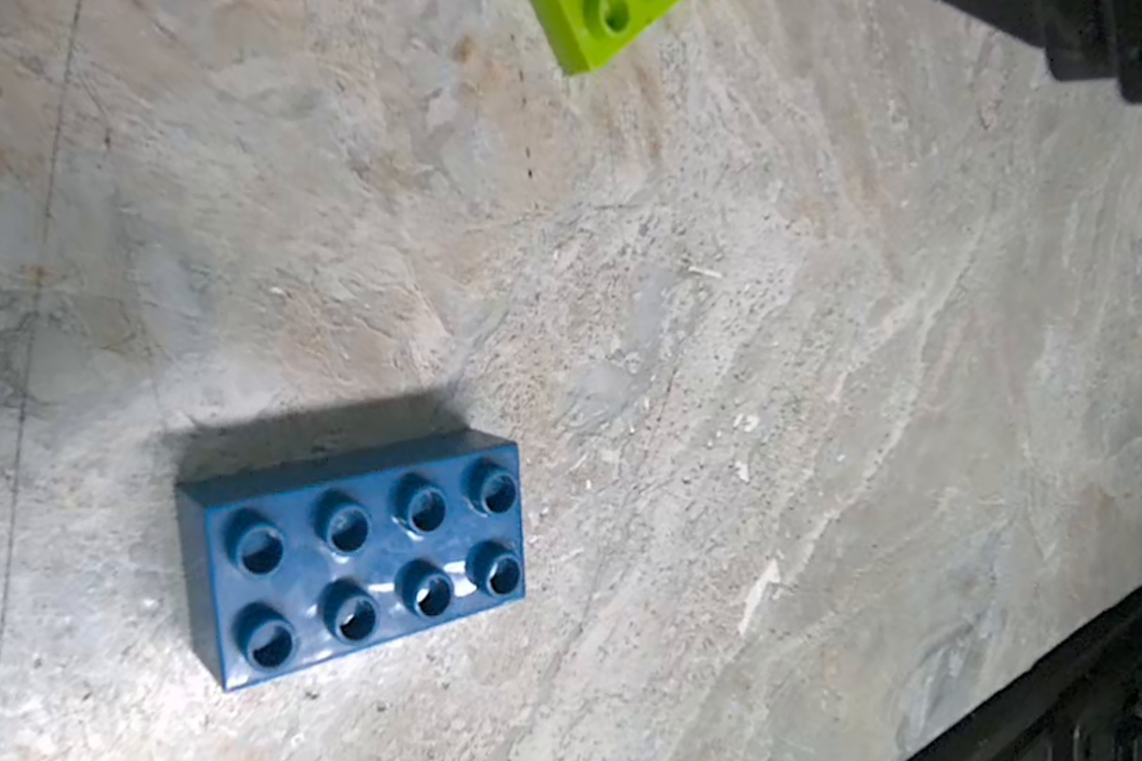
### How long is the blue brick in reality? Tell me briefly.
The physical length of the blue brick comes to roughly 6.3 centimetres.

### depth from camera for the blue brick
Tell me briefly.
In this image, the depth of the blue brick is roughly 16.6 centimetres.

